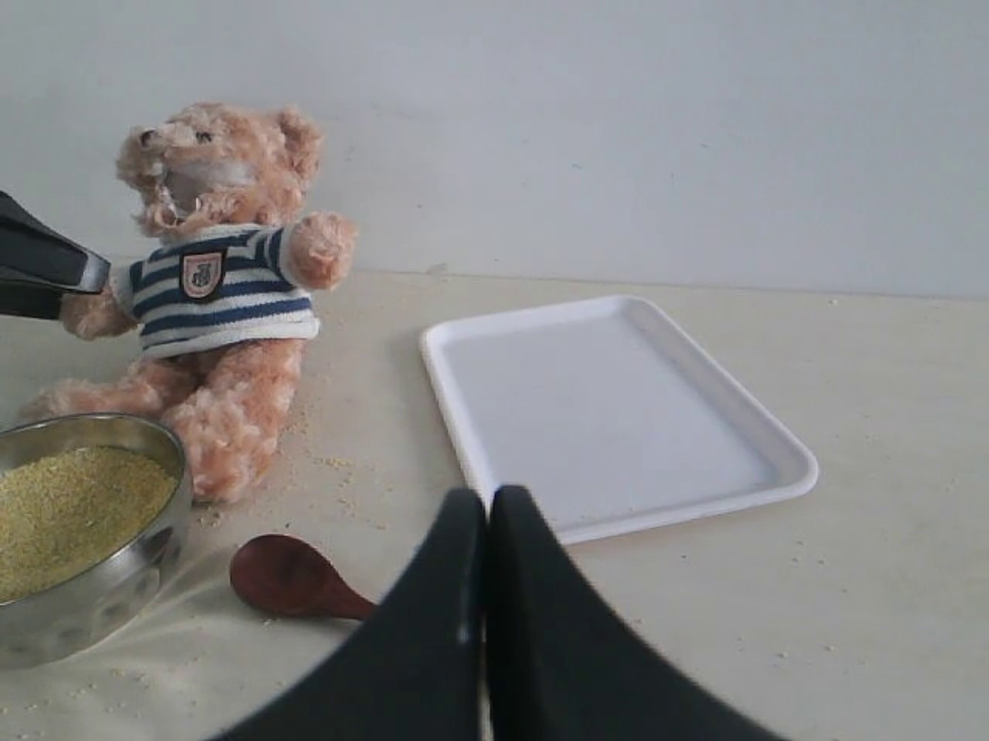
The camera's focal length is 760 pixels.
The vertical component of the spoon at column 283, row 578's offset from the gripper axis, in the wrist image, is seventeen centimetres down.
The vertical component of the steel bowl at column 47, row 625's offset from the gripper axis, in the wrist image, is fourteen centimetres down.
Along the camera's viewing axis, the spoon at column 283, row 578 is thirty-seven centimetres out.
Horizontally, the steel bowl at column 47, row 625 is offset from the gripper to the left.
The forward offset of the steel bowl at column 47, row 625 from the gripper's fingertips along the approach axis is fifteen centimetres.
Taken left-right from the claw, the spoon at column 283, row 578 is located ten centimetres to the left.
